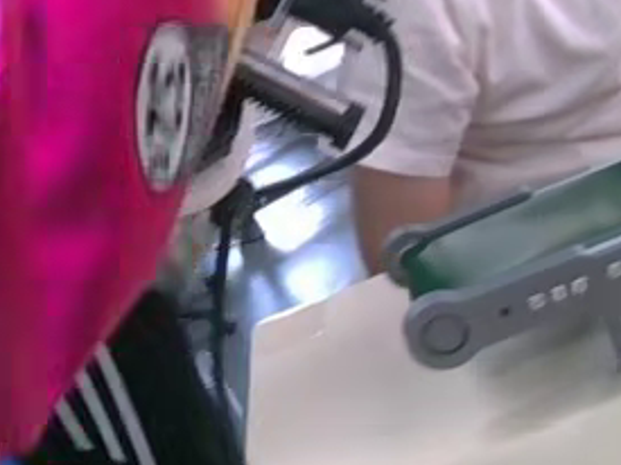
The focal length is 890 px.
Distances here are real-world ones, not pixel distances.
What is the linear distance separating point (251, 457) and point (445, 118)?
0.370 meters

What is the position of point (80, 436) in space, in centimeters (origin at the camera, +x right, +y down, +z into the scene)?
(-21.6, 19.2, 82.5)

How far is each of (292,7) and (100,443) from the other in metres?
0.626

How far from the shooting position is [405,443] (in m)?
0.489

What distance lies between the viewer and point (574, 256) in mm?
445

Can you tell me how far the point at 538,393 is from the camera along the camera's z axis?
18.98 inches

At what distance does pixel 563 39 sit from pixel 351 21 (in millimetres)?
556

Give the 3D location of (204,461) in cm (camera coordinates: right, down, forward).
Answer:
(-10.1, 21.8, 84.4)

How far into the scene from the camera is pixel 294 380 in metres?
0.603

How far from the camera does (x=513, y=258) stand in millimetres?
472

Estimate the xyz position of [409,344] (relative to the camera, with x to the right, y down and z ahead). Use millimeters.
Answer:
(50, 57, 457)

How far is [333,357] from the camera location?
0.614 metres

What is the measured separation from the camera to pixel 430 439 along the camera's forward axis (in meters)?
0.483

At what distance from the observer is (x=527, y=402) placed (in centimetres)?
47.9

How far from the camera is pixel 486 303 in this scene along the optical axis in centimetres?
44.9

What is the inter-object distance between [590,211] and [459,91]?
1.036ft
